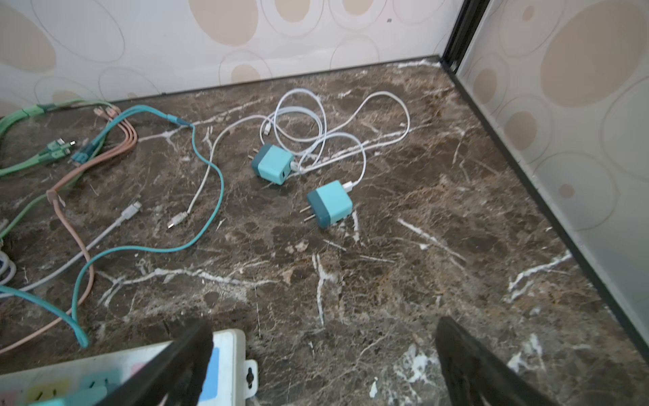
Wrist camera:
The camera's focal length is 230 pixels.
* **estimated width of the plug located at (271, 162):** 5 centimetres.
